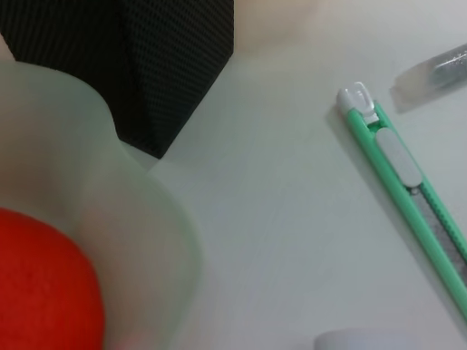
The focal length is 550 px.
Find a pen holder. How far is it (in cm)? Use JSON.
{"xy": [121, 33], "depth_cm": 17.8}
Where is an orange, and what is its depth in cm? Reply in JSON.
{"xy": [14, 277], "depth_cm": 17.6}
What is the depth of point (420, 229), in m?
0.229
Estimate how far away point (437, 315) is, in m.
0.219
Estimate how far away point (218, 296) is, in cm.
22.5
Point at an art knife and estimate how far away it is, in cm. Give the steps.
Location: (422, 214)
Edges: (409, 231), (446, 209)
Size in pixels = √((446 − 409)² + (231 − 209)²) = 43 px
Physical size ≈ 1.7 cm
Depth = focal length × physical size / size in pixels = 550 × 1.7 / 43 = 21.7 cm
